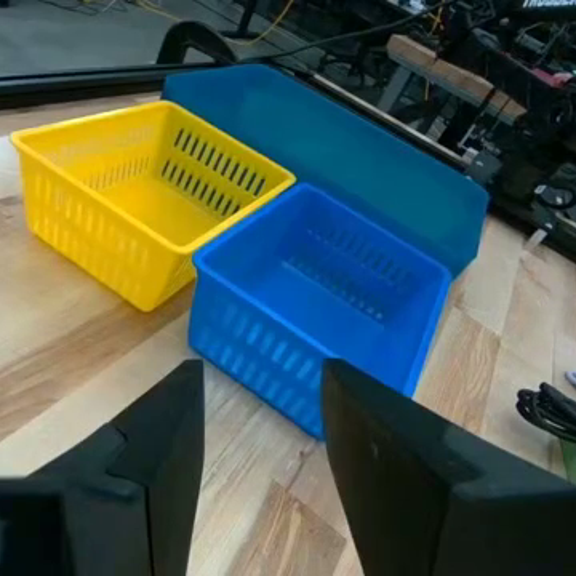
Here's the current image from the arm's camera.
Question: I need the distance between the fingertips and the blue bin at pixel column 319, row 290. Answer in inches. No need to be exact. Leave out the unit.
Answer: 10

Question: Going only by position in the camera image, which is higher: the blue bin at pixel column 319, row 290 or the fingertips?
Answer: the blue bin at pixel column 319, row 290

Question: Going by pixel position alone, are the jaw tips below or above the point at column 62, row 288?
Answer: below

